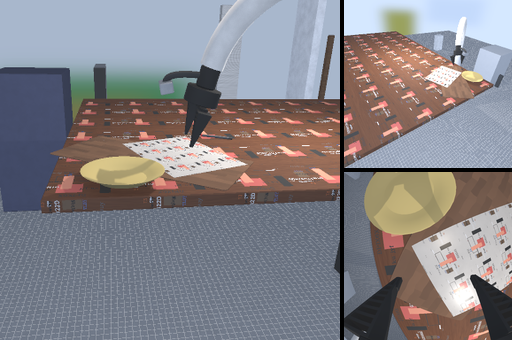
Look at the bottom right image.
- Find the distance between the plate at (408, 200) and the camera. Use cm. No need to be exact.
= 16
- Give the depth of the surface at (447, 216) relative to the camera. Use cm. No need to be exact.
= 17
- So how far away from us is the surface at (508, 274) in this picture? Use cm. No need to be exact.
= 19
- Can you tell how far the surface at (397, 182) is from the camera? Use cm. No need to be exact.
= 15
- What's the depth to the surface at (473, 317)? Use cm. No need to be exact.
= 22
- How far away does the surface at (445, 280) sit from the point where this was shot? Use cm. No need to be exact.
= 19
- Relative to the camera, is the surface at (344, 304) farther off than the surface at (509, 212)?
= Yes
